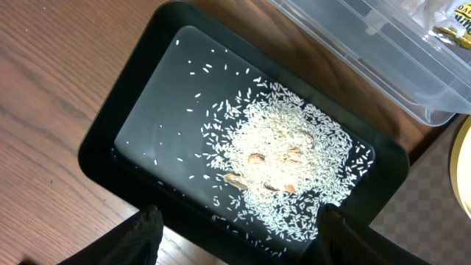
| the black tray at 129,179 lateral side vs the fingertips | left |
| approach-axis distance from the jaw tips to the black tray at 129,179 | 5 in |
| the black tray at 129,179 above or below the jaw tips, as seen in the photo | above |
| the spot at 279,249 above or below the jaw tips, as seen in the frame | below |
